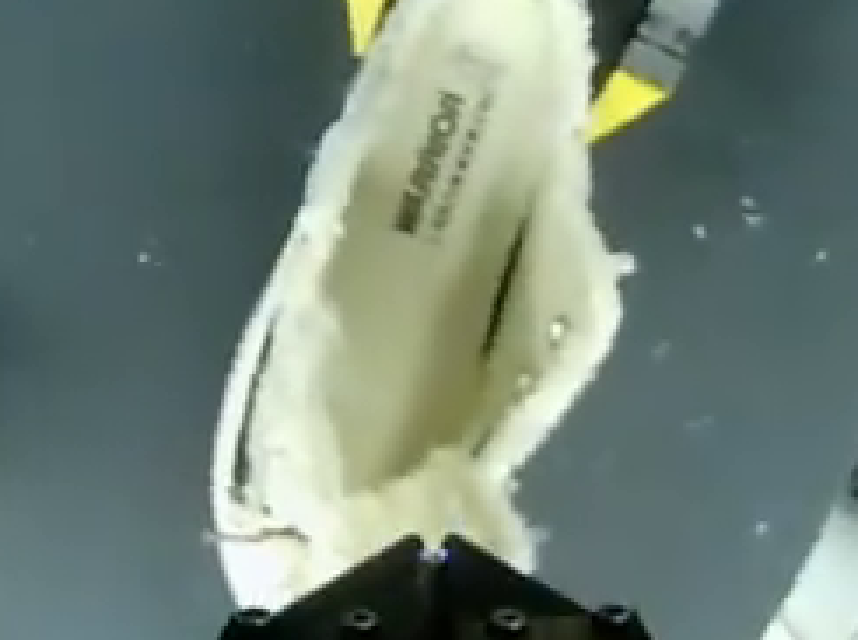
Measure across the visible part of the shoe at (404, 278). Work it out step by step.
Physical size ≈ 9.0 cm
Endpoints: (288, 236), (607, 353)
Size in the image = √((607 − 288)² + (353 − 236)²) = 340 px
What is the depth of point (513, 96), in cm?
25.9
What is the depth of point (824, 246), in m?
0.290
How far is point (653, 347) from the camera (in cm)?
28.9
